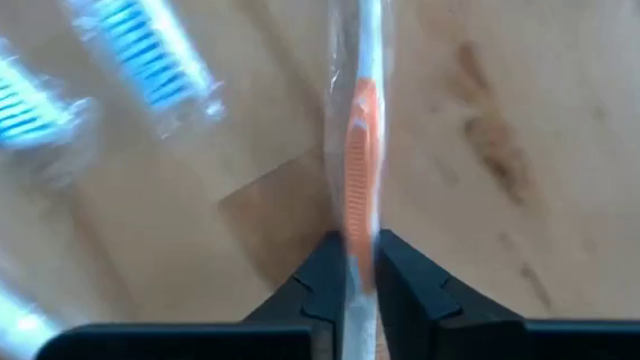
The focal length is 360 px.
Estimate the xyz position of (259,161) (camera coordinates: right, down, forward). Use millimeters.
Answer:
(-17, -5, 100)

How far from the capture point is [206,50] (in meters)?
0.10

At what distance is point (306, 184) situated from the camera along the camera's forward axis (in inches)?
3.95

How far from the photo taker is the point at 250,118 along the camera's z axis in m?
0.10

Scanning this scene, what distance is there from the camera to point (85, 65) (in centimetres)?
9.5

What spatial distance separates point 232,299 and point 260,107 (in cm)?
5.7

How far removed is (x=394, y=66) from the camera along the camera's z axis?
94 mm

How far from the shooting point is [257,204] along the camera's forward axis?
10.2 cm

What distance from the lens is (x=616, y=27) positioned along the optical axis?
0.09m

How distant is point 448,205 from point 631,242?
0.178ft

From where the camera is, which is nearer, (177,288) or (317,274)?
(317,274)

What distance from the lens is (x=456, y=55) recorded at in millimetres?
92

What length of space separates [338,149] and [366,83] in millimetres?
19

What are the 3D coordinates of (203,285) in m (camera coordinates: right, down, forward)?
(-0.034, 0.031, 0.107)

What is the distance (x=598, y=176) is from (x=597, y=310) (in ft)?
0.13

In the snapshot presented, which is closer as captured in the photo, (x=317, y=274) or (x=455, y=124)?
(x=317, y=274)

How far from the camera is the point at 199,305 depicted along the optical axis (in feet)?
0.35

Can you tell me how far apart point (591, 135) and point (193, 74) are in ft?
0.35

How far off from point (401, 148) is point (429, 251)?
3.1 centimetres

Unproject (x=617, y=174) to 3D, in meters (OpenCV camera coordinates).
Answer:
(0.082, -0.002, 0.096)

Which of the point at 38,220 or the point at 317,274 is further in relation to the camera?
the point at 38,220
